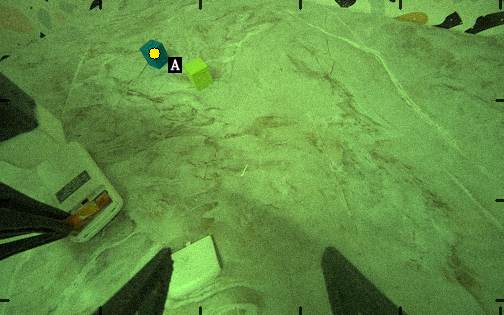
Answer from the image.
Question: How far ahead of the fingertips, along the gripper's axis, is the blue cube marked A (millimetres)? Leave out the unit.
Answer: 290

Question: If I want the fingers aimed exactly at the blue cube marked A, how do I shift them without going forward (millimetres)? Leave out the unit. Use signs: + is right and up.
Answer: (-159, 97)

